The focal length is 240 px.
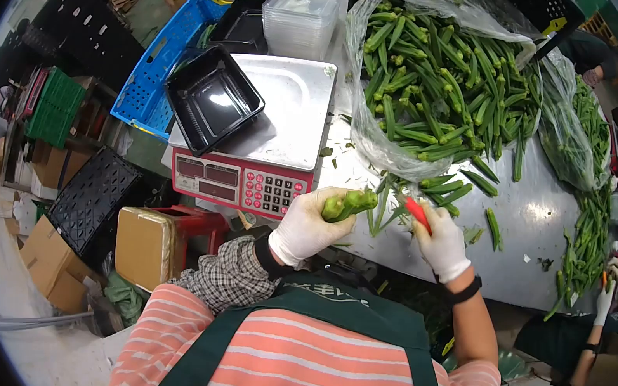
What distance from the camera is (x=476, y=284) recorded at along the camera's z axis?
288 millimetres

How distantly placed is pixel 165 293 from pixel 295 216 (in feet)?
0.642

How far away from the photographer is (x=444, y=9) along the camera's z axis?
348mm

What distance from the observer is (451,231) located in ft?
1.028

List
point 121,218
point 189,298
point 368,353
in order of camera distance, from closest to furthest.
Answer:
point 368,353 → point 189,298 → point 121,218

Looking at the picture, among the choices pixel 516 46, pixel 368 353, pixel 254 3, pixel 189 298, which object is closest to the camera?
pixel 368 353

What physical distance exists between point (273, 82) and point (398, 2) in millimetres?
384

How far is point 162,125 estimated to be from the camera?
2.527 feet

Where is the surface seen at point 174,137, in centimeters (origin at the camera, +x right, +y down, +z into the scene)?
(-26.3, -10.4, 40.0)

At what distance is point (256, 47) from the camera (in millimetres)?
478

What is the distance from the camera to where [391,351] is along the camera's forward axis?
19.2 cm

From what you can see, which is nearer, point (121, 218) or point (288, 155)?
point (288, 155)

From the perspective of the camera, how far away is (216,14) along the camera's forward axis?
0.753 meters

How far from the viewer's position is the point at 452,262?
303mm

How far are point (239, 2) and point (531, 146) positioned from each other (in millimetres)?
958

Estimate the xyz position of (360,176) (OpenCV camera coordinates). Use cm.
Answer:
(10.7, -3.4, 48.2)

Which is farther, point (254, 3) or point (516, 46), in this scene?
point (254, 3)

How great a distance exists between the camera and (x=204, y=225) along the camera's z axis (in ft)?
3.499

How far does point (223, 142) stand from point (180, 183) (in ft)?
0.497

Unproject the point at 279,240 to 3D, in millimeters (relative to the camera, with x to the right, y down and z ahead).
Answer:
(-35, 56, 278)

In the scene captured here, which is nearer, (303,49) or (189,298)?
(189,298)

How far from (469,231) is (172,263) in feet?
3.294

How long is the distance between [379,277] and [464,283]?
91.5 cm
